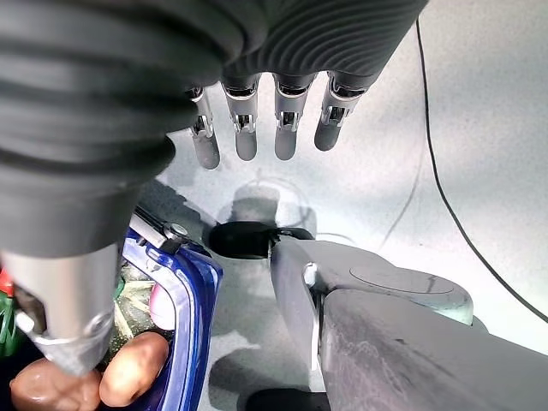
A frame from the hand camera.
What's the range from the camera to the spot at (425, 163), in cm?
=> Close to 53.5 centimeters.
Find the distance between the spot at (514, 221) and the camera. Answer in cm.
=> Roughly 53.7 centimeters.
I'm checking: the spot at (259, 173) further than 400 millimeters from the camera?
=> yes
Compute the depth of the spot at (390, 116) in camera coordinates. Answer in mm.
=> 537 millimeters or so.
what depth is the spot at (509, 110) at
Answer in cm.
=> Approximately 53.8 centimeters.
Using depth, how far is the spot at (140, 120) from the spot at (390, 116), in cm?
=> Around 59.2 centimeters, point to point.
